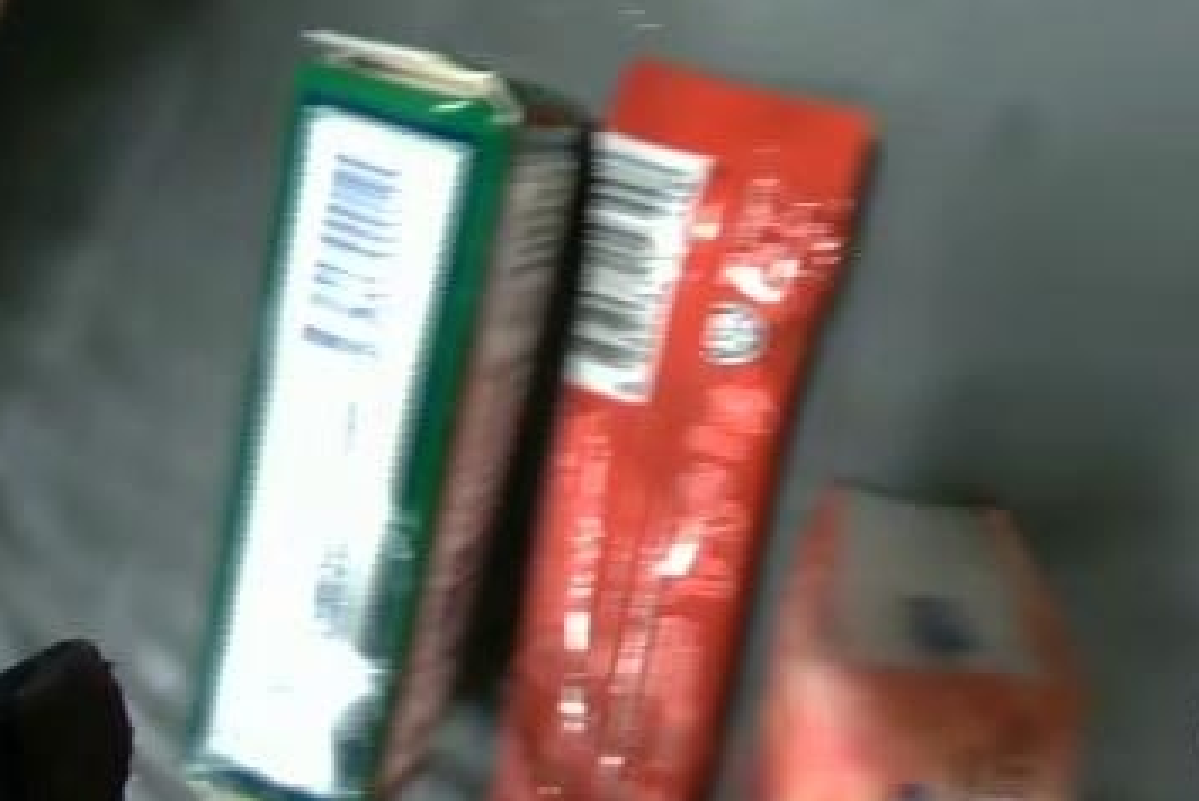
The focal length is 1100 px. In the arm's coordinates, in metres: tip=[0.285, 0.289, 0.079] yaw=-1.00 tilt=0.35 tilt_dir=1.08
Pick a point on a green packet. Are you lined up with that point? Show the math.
Green packet: at (427, 174)
Going straight down, the gripper lands at: (731, 509)
Offset right in the picture ≈ -0.031 m
Offset up in the picture ≈ 0.044 m
Picture right, in the arm's axes = (cos(yaw), sin(yaw)) = (cos(-1.00), sin(-1.00)) = (0.540, -0.841)
Picture up, in the arm's axes = (-sin(yaw), cos(yaw)) = (0.841, 0.540)
Move = offset right * picture right + offset up * picture up = -0.031 * (0.540, -0.841) + 0.044 * (0.841, 0.540) = (0.020, 0.050) m
Target = tip + move = (0.285, 0.289) + (0.020, 0.050) = (0.305, 0.339) m
Distance to move = sqrt(0.020^2 + 0.050^2) = 0.054 m
Lined up (within 0.02 m)? 0.054 >= 0.02, so no
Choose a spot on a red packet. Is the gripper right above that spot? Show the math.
Red packet: at (727, 157)
Going straight down, the gripper lands at: (731, 509)
Offset right in the picture ≈ -0.001 m
Offset up in the picture ≈ 0.046 m
Picture right, in the arm's axes = (cos(yaw), sin(yaw)) = (cos(-1.00), sin(-1.00)) = (0.540, -0.841)
Picture up, in the arm's axes = (-sin(yaw), cos(yaw)) = (0.841, 0.540)
Move = offset right * picture right + offset up * picture up = -0.001 * (0.540, -0.841) + 0.046 * (0.841, 0.540) = (0.038, 0.026) m
Target = tip + move = (0.285, 0.289) + (0.038, 0.026) = (0.323, 0.315) m
Distance to move = sqrt(0.038^2 + 0.026^2) = 0.046 m
Lined up (within 0.02 m)? 0.046 >= 0.02, so no
